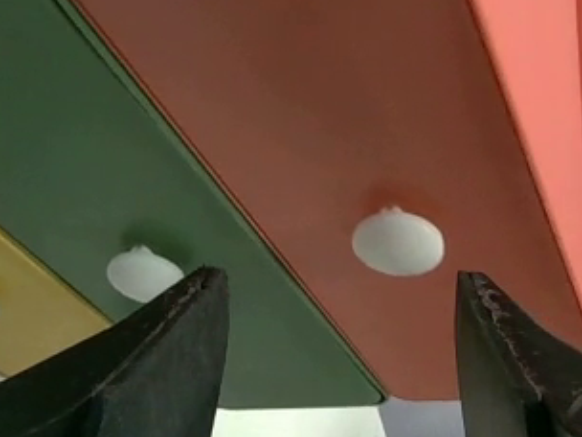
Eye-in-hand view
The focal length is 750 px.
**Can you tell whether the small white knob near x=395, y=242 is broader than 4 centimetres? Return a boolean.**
false

